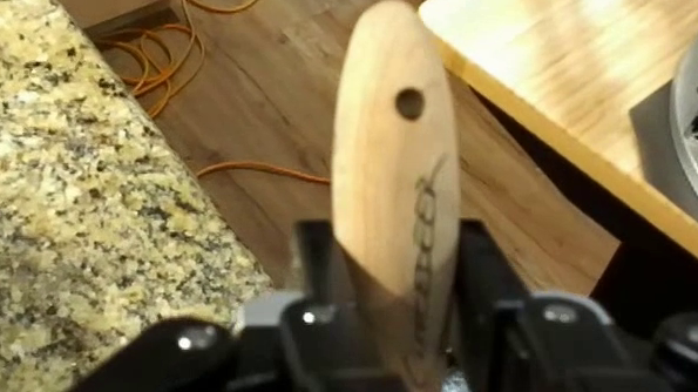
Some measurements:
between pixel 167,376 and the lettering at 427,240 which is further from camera I'd go with the lettering at 427,240.
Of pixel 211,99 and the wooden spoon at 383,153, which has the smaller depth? Closer: the wooden spoon at 383,153
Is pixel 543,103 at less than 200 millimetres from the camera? No.
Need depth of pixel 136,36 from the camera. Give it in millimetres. That's 1758 millimetres.
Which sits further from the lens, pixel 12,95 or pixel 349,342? Pixel 12,95 is deeper.
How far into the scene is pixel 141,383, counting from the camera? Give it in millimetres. Somewhere near 107 millimetres.
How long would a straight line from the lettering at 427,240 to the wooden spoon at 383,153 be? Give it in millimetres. They're about 17 millimetres apart.
